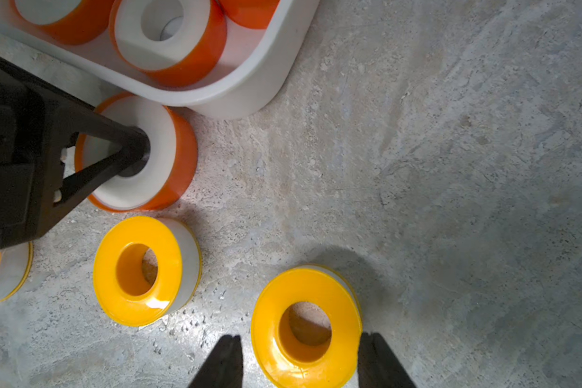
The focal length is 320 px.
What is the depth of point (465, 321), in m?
0.170
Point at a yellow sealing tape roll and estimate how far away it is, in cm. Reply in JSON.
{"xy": [310, 371], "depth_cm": 15.7}
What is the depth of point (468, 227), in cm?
17.6
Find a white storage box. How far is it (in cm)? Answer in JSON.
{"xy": [247, 76], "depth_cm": 14.4}
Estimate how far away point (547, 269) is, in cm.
16.6
